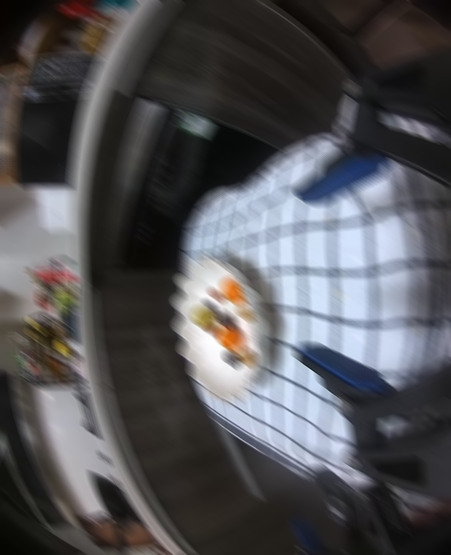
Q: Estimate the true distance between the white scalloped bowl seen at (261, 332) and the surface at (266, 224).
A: about 17.3 cm
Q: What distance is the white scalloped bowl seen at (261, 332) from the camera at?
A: about 29.7 cm
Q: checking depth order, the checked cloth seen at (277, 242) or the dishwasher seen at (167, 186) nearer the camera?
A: the checked cloth
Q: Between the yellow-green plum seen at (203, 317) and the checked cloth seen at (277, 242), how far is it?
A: about 23.1 cm
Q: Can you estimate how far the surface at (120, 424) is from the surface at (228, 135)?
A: about 84.6 cm
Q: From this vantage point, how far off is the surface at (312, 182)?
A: about 9.3 cm
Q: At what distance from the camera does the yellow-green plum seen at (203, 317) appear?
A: about 44.9 cm
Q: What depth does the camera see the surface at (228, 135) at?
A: about 43.7 cm
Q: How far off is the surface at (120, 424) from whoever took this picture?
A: about 44.4 cm
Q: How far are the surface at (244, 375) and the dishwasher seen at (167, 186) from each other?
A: about 48.5 cm
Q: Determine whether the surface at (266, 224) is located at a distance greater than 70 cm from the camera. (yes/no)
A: no
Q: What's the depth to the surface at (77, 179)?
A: about 33.6 cm
